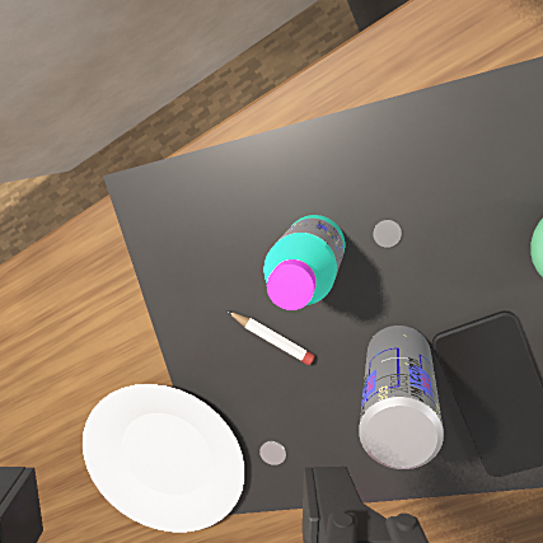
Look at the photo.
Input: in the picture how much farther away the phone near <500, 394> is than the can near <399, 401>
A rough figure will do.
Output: 114 millimetres
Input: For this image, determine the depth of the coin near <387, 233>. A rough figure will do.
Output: 447 millimetres
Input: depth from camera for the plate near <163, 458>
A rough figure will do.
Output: 550 millimetres
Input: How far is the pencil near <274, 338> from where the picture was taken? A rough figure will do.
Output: 483 millimetres
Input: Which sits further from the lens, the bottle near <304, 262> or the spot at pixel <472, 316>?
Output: the spot at pixel <472, 316>
